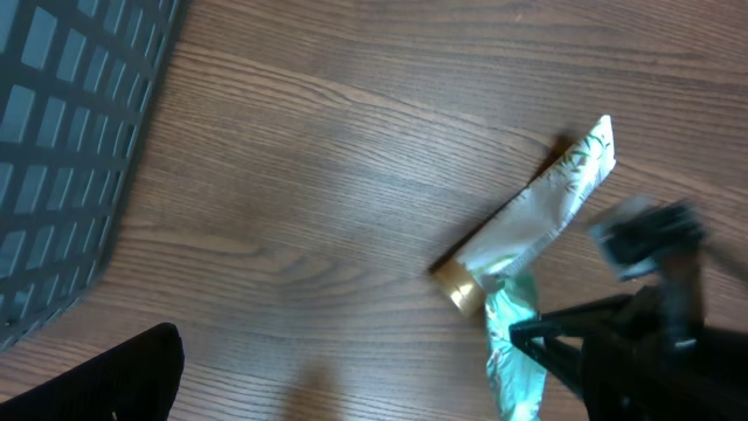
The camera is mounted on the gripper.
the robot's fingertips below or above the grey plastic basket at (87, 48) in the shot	below
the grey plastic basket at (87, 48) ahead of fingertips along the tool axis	16.2 cm
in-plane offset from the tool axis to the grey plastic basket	left by 16.4 cm / up by 6.2 cm
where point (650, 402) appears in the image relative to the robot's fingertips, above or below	below
